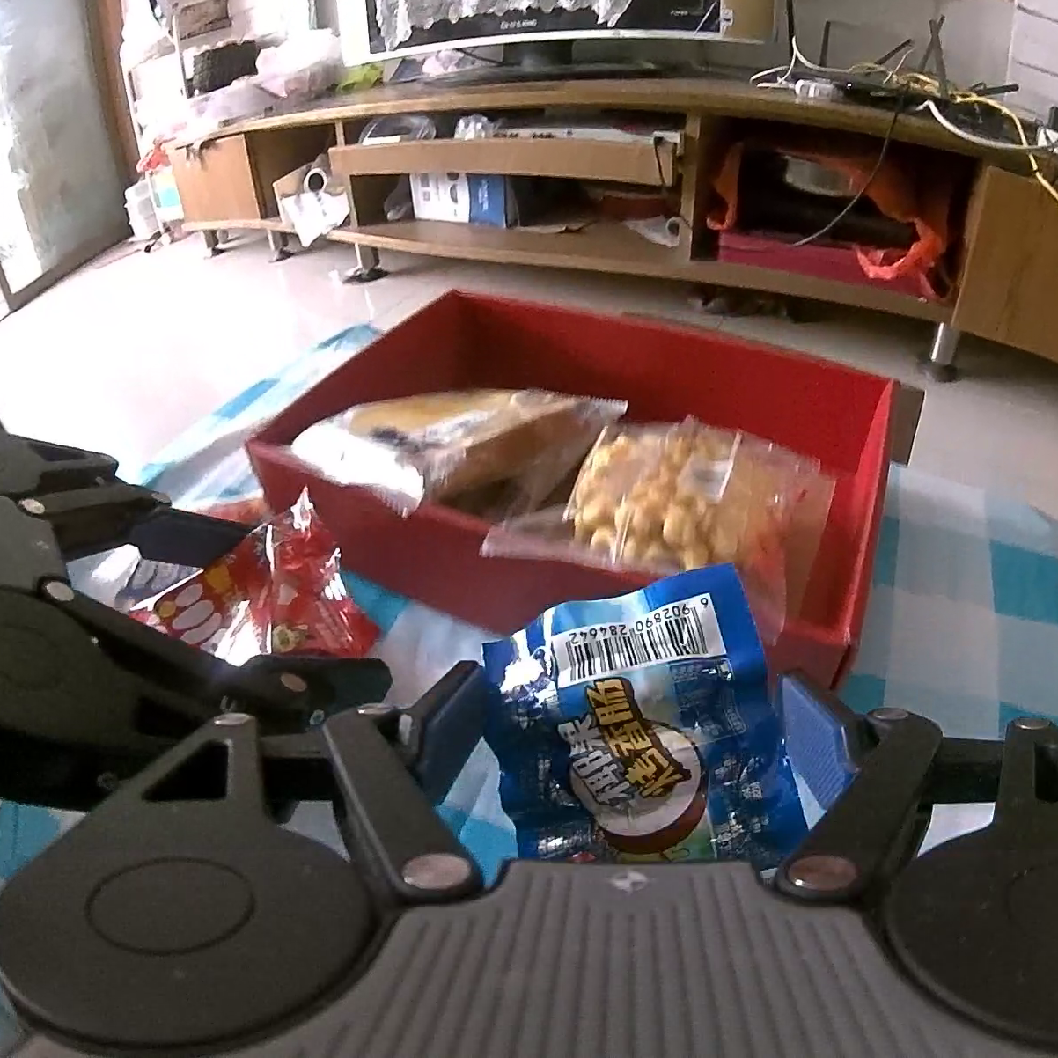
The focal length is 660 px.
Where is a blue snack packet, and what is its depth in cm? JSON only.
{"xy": [634, 734], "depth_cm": 13.0}
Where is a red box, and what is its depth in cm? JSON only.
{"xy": [830, 412], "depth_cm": 34.6}
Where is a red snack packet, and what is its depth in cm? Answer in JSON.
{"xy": [277, 595], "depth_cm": 18.4}
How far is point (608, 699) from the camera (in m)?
0.13
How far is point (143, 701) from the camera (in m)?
0.09
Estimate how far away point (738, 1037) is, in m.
0.04
